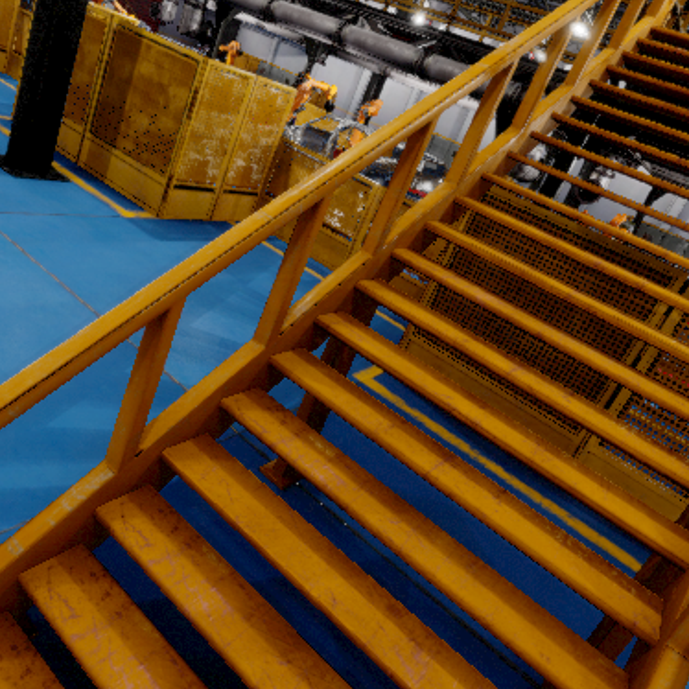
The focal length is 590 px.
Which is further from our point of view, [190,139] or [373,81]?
[373,81]

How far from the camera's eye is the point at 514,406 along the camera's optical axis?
593 centimetres

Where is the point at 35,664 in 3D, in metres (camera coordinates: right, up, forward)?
(-1.20, -1.22, 2.33)

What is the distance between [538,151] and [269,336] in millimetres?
8761

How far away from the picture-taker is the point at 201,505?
3.69 m

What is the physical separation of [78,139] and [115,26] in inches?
70.0

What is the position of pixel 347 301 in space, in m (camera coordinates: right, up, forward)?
(0.01, 0.27, 3.49)

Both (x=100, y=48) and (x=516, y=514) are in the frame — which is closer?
(x=516, y=514)

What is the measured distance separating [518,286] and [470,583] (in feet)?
12.3

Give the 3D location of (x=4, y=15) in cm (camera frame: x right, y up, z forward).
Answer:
(-747, 724, 1203)

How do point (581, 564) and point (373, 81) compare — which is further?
point (373, 81)

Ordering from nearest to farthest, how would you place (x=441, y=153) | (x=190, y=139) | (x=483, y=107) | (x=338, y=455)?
(x=338, y=455) < (x=483, y=107) < (x=190, y=139) < (x=441, y=153)

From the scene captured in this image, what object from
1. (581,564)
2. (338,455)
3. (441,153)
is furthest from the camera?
(441,153)

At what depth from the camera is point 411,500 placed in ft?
15.3

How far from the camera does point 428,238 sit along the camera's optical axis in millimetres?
3992

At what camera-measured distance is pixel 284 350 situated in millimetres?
3189

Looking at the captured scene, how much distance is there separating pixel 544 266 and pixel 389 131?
3.28 m

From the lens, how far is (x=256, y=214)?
2.48 metres

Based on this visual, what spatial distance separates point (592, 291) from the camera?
5.40 metres

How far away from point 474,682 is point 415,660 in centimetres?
24

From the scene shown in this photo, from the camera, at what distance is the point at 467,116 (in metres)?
34.3

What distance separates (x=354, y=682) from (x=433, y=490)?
6.47 feet

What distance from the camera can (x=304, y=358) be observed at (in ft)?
10.6
